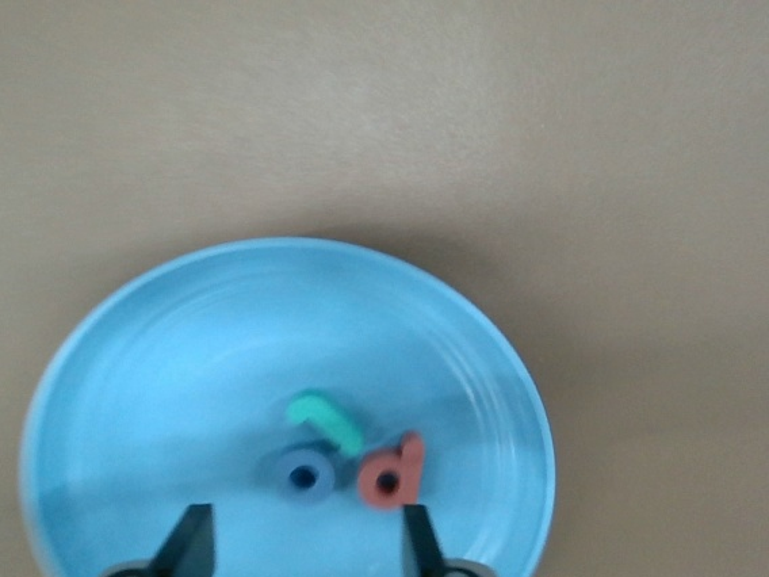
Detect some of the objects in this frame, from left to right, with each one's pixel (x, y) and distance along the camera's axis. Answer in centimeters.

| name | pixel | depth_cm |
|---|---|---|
| green plastic piece | [313, 408] | 19.5 |
| red letter | [387, 478] | 20.3 |

